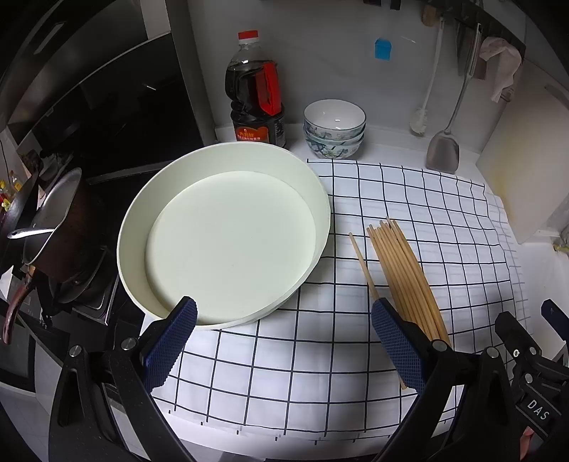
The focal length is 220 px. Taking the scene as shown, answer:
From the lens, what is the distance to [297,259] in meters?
0.277

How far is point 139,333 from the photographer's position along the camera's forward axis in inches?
9.65

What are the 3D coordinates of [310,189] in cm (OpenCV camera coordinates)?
(3.6, -6.7, 29.6)

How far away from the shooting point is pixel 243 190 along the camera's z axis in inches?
13.55

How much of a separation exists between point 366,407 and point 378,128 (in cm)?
52.2

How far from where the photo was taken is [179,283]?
263 mm

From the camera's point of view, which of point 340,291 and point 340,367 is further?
point 340,291

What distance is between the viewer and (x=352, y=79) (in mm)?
339

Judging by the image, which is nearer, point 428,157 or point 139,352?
point 139,352

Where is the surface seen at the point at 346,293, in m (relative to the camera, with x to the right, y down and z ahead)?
(0.082, 0.074, 0.272)

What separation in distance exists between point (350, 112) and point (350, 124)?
0.162 ft

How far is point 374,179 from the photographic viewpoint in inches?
14.37

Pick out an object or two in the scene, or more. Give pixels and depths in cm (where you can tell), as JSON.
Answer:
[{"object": "dark sauce bottle", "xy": [256, 92], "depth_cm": 29.7}, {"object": "single chopstick", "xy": [363, 265], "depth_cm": 29.0}, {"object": "pan", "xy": [53, 220]}, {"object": "large cream basin", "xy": [228, 235], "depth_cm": 30.0}]

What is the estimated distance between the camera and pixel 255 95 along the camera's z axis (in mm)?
300

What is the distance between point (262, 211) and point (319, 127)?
0.173m

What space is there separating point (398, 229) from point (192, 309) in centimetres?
32.4

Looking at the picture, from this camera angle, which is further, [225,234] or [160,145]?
[160,145]

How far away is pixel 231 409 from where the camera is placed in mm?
193
